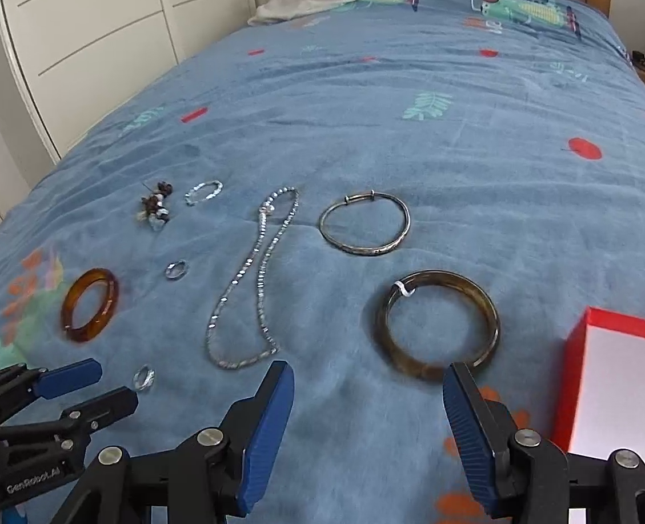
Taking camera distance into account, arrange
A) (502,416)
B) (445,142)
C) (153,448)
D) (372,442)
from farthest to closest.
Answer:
(445,142), (153,448), (372,442), (502,416)

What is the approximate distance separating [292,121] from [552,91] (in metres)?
0.411

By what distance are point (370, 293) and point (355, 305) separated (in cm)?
1.3

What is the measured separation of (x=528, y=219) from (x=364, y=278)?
14.3 centimetres

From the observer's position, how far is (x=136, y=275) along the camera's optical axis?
29.0 centimetres

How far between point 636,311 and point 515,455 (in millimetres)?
204

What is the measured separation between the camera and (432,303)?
212mm

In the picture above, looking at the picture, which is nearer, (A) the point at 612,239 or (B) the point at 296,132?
(A) the point at 612,239

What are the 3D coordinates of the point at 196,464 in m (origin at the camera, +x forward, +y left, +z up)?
(0.065, 0.029, -0.044)

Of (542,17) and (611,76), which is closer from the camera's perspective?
(611,76)

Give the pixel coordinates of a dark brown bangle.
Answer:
[440,324]

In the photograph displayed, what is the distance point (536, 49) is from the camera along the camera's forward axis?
0.597 meters

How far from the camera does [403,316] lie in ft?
0.688

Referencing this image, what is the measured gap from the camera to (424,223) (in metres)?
0.262

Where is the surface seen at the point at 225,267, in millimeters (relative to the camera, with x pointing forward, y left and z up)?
(268, 76, -4)

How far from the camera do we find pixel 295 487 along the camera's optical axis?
0.155 meters

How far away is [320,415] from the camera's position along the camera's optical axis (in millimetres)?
179

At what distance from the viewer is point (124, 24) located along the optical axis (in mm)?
996
